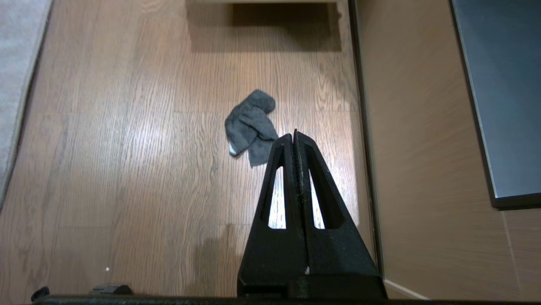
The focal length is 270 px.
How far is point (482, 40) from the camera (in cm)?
35.3
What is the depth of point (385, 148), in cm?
57.8
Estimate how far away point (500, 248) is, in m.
0.286
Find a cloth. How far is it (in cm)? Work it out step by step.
Pixel: (250, 131)
Opposite edges: (248, 96), (254, 166)
Size in pixels = √((254 − 248)² + (166 − 96)²) = 70 px
True size ≈ 18.8 cm
Distance = focal length × true size / size in pixels = 270 × 18.8 / 70 = 72.5 cm
